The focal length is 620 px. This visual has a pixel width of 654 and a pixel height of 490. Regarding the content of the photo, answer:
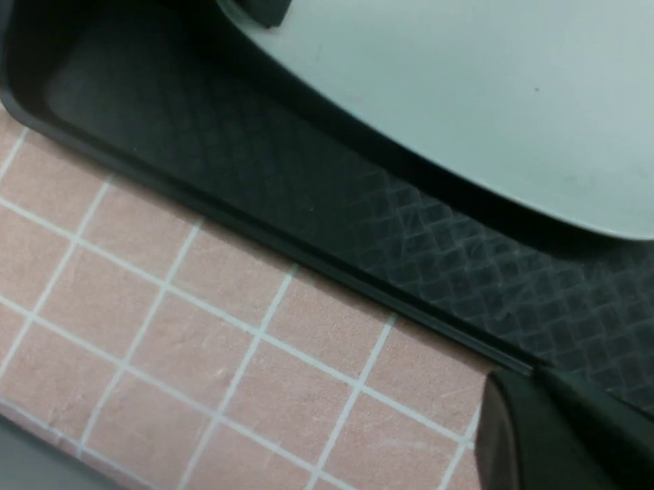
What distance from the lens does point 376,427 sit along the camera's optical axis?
10.61 inches

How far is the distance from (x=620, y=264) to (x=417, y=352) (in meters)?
0.096

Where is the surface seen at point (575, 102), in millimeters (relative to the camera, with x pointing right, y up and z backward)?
(112, 64, -287)

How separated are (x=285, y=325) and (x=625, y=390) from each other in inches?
5.80

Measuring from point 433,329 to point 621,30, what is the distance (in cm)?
16.1

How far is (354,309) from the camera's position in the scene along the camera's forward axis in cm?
27.7

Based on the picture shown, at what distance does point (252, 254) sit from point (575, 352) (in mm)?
147

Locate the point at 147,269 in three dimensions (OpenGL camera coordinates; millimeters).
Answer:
(-83, -11, -282)

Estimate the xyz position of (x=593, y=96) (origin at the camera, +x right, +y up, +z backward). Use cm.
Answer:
(12.0, 6.7, -28.7)

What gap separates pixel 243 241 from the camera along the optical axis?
11.13 inches

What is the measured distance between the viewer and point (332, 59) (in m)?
0.292

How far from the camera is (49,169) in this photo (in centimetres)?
29.0

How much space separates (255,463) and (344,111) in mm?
164

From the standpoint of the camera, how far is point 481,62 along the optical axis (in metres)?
0.290

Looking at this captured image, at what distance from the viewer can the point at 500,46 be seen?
29.1 cm

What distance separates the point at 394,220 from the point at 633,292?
107 millimetres

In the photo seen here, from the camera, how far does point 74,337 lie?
27.8cm

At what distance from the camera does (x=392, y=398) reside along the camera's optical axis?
27.1 centimetres
